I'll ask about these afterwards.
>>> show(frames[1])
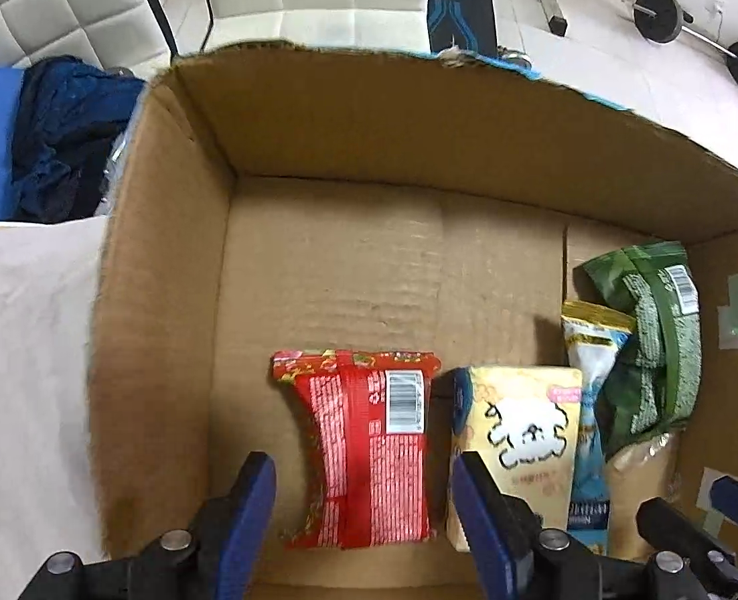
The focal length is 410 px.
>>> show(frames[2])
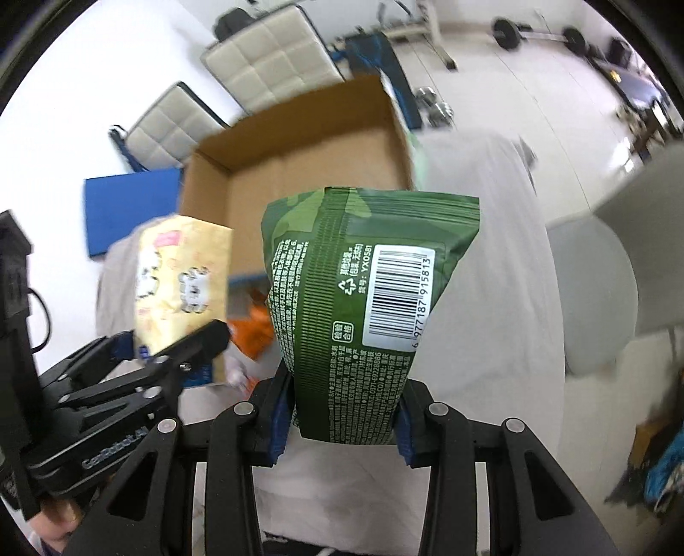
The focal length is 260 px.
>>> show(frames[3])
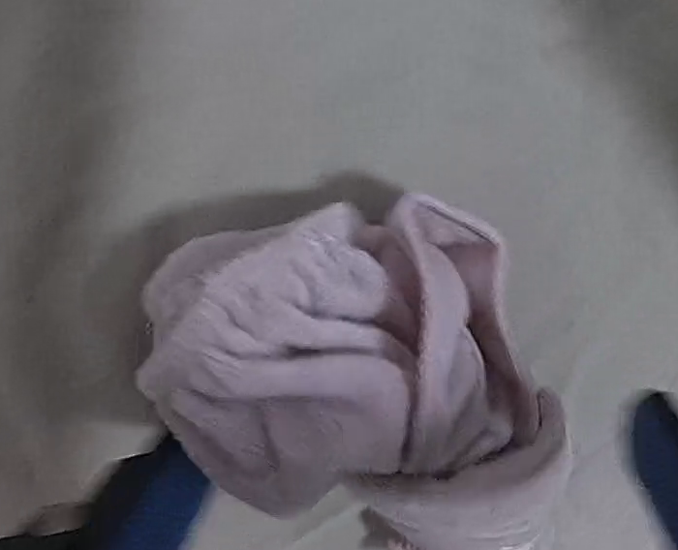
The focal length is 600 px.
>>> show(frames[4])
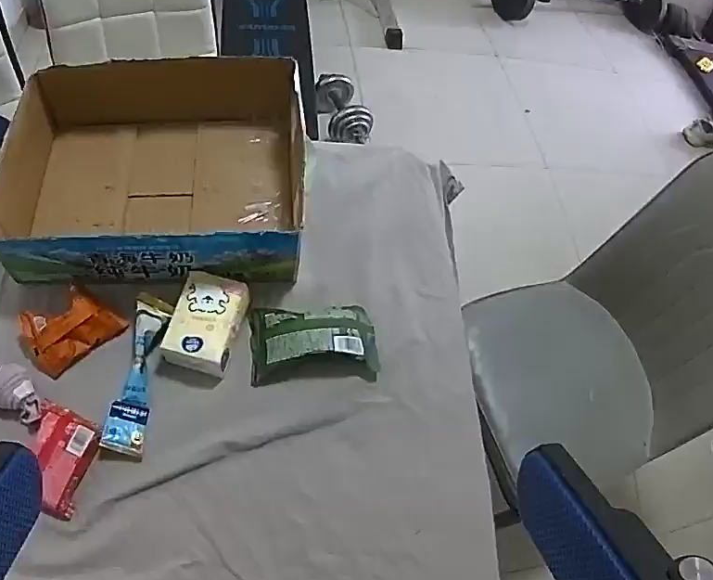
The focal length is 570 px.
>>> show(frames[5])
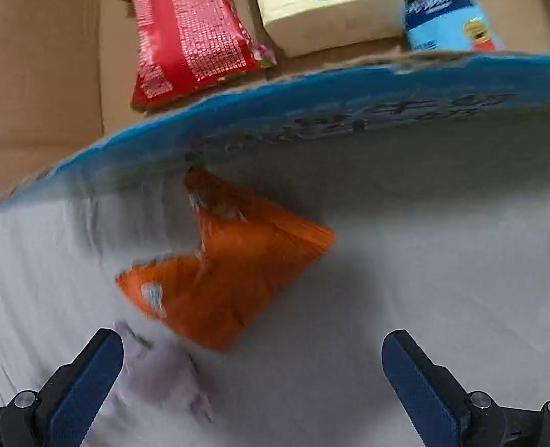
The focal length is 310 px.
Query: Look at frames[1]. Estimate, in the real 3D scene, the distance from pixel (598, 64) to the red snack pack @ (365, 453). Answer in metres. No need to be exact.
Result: 1.64 metres
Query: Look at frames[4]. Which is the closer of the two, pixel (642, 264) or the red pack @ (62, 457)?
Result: The red pack @ (62, 457)
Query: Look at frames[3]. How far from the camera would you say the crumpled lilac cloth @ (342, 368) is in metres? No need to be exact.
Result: 0.09 metres
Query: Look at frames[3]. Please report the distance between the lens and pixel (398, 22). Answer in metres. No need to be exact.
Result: 0.11 metres
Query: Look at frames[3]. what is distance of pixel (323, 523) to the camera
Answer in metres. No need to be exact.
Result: 0.14 metres
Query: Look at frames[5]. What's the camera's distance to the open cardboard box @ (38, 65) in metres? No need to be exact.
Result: 0.11 metres
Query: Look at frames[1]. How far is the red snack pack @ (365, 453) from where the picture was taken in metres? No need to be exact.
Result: 0.18 metres
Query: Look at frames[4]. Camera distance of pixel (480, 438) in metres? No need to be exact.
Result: 0.57 metres
